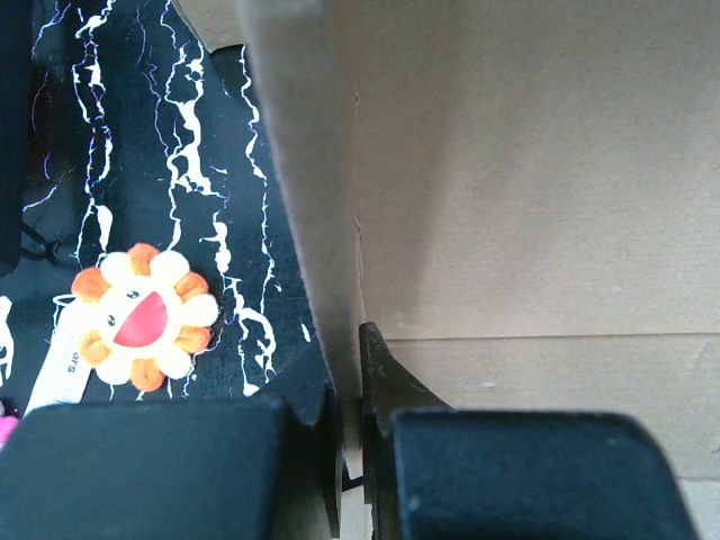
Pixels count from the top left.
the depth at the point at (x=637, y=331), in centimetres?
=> Its depth is about 19.7 centimetres.
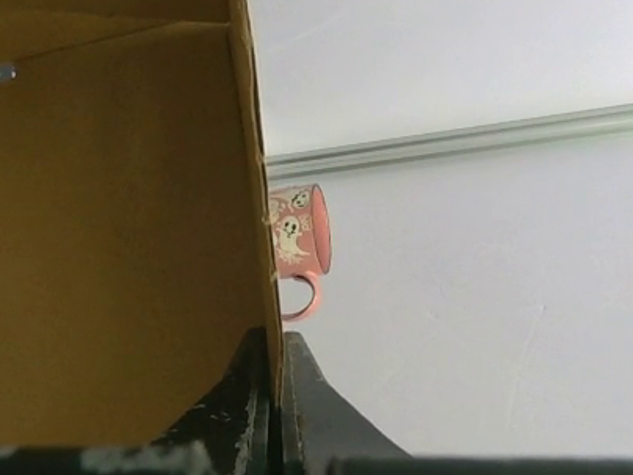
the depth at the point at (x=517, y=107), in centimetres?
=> Its depth is about 81.3 centimetres.
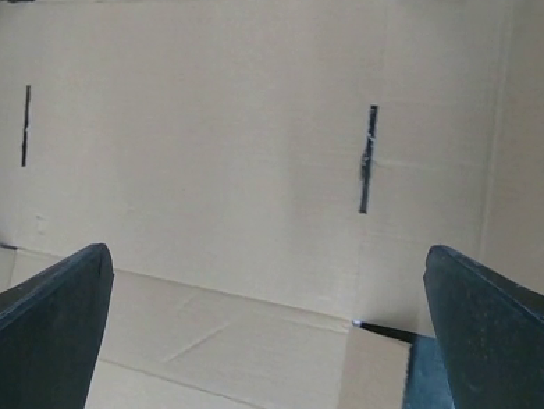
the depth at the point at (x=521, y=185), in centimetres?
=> Its depth is about 27.1 centimetres.
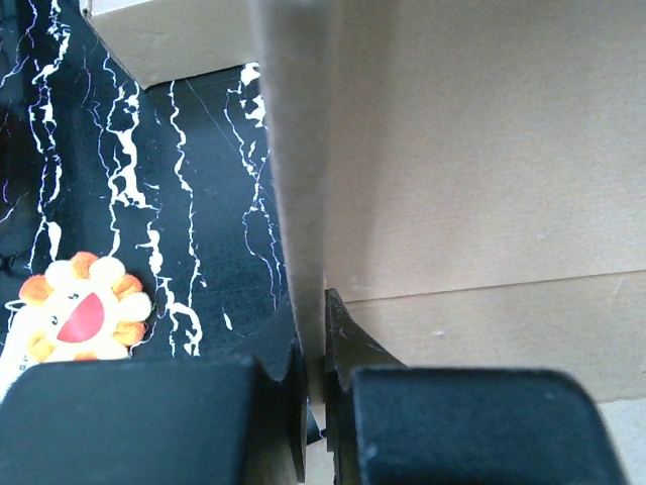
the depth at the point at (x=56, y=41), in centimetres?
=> Its depth is about 30.5 centimetres.
